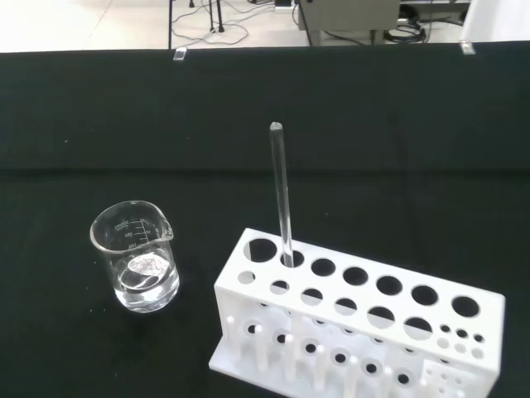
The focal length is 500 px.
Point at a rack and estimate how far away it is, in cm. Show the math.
Position in the image: (357, 324)
Edges: (216, 298), (498, 373)
Apparent size = √((498 - 216)² + (373 - 298)²) = 292 px
Real size ≈ 22.7 cm
Depth = focal length × real size / apparent size = 500 × 22.7 / 292 = 38.9 cm
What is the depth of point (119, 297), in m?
0.508
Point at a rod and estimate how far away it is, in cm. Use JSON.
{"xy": [281, 195], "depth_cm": 37.6}
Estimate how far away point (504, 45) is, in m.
0.878
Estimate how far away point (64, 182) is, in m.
0.666
